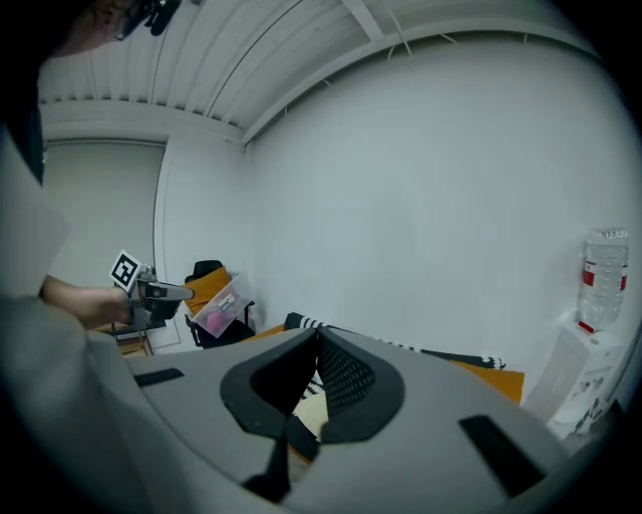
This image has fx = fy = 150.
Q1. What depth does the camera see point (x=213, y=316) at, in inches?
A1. 43.6 inches.

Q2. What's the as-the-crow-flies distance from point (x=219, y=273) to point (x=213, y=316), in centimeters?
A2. 48.6 centimeters.

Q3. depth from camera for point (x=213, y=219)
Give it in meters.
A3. 1.539 meters.

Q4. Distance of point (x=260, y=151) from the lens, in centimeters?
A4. 168.5 centimeters.

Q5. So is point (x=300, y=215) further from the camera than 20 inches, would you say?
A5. Yes.

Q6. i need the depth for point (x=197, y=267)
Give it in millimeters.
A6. 1347 millimeters.

